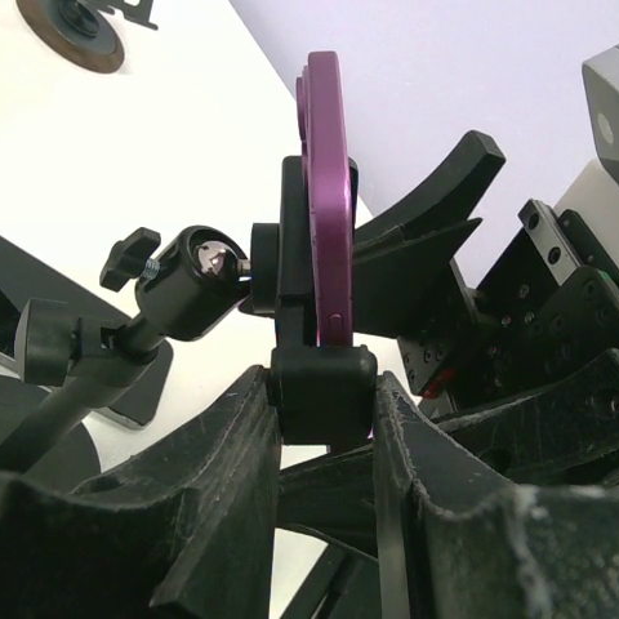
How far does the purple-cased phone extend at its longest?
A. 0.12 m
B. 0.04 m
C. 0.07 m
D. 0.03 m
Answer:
C
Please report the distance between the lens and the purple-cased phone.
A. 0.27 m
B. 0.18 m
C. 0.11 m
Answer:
C
